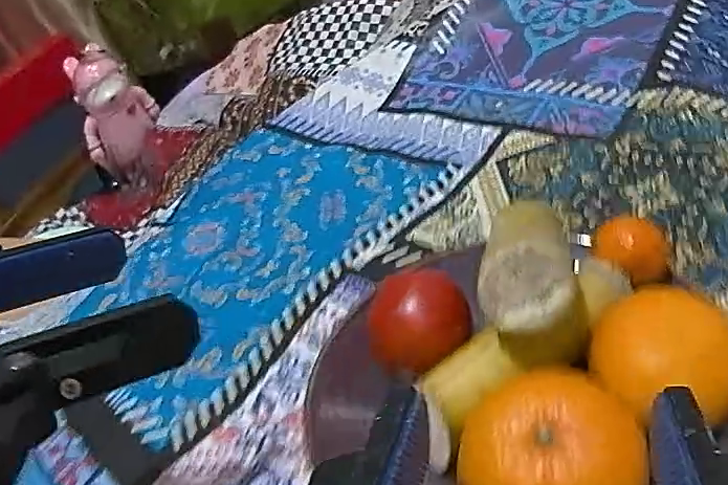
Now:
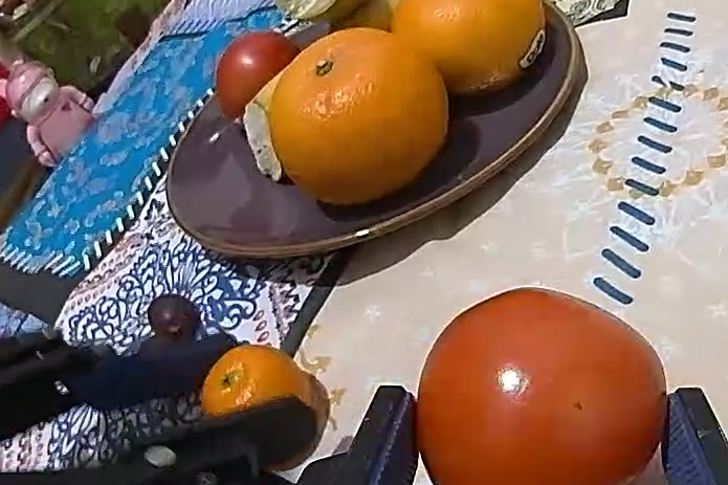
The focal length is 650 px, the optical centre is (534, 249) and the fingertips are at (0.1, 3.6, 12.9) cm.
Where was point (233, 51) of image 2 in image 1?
[394, 283]
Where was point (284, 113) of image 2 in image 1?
[484, 460]
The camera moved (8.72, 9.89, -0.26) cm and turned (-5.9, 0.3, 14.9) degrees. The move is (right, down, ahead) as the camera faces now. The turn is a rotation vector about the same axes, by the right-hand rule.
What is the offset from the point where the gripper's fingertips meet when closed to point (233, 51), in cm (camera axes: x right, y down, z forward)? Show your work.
In image 1: (394, 283)
Lens distortion: too large to triangulate
Estimated depth ≈ 27.6 cm
Right of the camera ≈ -14.4 cm
Down from the camera ≈ -9.4 cm
Offset = (right, down, depth) - fingertips = (-14.4, -9.4, 27.6) - (0.1, 3.6, 12.9) = (-14.5, -13.0, 14.7) cm
Would closing now pinch that exact spot? no
